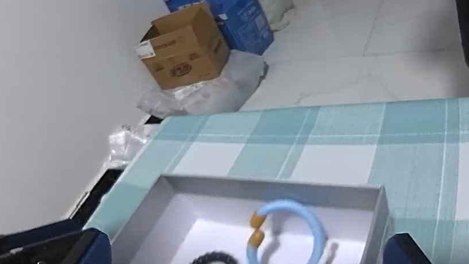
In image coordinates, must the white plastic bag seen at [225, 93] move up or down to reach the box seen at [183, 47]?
Up.
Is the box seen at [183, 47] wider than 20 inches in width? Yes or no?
No.
